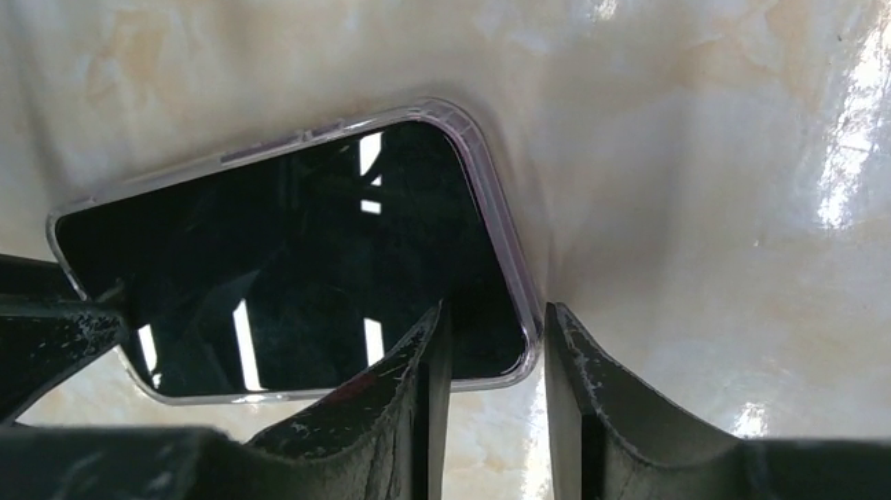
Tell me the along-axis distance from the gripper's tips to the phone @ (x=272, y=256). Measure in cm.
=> Approx. 2.0 centimeters
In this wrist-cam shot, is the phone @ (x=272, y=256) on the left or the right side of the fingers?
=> Left
